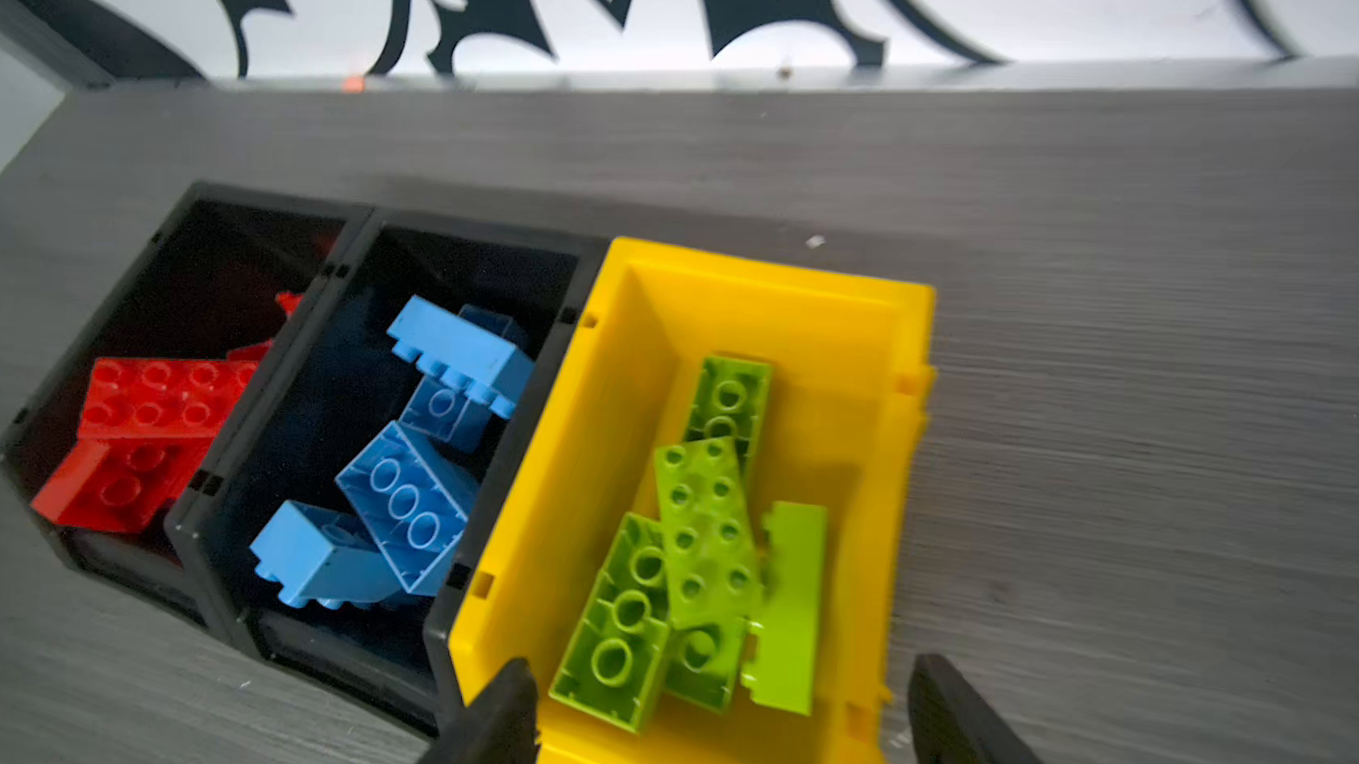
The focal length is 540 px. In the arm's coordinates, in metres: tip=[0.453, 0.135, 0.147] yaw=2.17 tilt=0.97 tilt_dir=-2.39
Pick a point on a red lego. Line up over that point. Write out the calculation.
Red lego: pixel (110, 487)
Going straight down, the gripper lands at: (793, 677)
Offset right in the image ≈ -0.294 m
Offset up in the image ≈ 0.073 m
Image right, in the arm's axes = (cos(yaw), sin(yaw)) = (cos(2.17), sin(2.17)) = (-0.564, 0.826)
Image up, in the arm's axes = (-sin(yaw), cos(yaw)) = (-0.826, -0.564)
Move = offset right * image right + offset up * image up = -0.294 * (-0.564, 0.826) + 0.073 * (-0.826, -0.564) = (0.106, -0.284) m
Target = tip + move = (0.453, 0.135) + (0.106, -0.284) = (0.559, -0.149) m
Distance to move = sqrt(0.106^2 + (-0.284)^2) = 0.303 m
Lined up to begin with (within 0.02 m)? 0.303 >= 0.02, so no
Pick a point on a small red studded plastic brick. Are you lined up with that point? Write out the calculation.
Small red studded plastic brick: pixel (147, 397)
Going straight down, the gripper lands at: (793, 677)
Offset right in the image ≈ -0.258 m
Offset up in the image ≈ 0.100 m
Image right, in the arm's axes = (cos(yaw), sin(yaw)) = (cos(2.17), sin(2.17)) = (-0.564, 0.826)
Image up, in the arm's axes = (-sin(yaw), cos(yaw)) = (-0.826, -0.564)
Move = offset right * image right + offset up * image up = -0.258 * (-0.564, 0.826) + 0.100 * (-0.826, -0.564) = (0.063, -0.270) m
Target = tip + move = (0.453, 0.135) + (0.063, -0.270) = (0.516, -0.135) m
Distance to move = sqrt(0.063^2 + (-0.270)^2) = 0.277 m
Lined up (within 0.02 m)? 0.277 >= 0.02, so no
